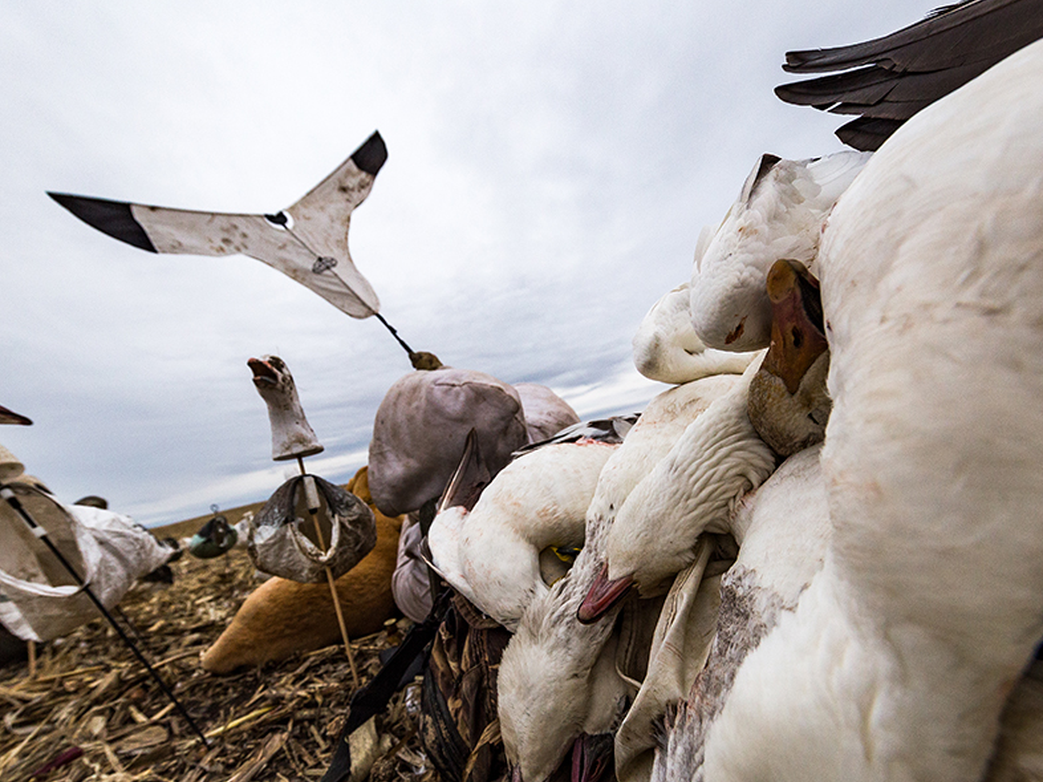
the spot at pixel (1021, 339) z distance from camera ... 21 cm
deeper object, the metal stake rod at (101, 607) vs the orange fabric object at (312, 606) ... The orange fabric object
